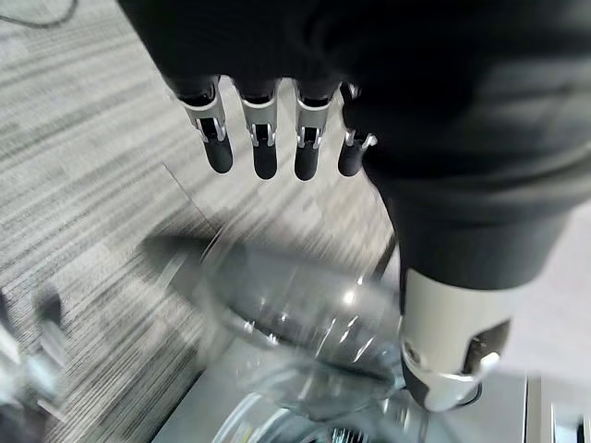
Q: Which is nearer to us in this shot, the spot at (157,365) or the spot at (350,228)? Answer in JSON.
A: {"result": "spot at (157,365)"}
Q: Quick one: the spot at (65,65) or the spot at (9,373), which is farther out from the camera? Answer in JSON.
A: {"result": "spot at (65,65)"}
Q: Let me know the depth of the spot at (307,32). (Unit: metres) Answer in JSON.
A: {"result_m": 0.059}
Q: how far between the spot at (350,228) and the spot at (11,203)
(Unit: metres) Answer in JSON.
A: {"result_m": 1.151}
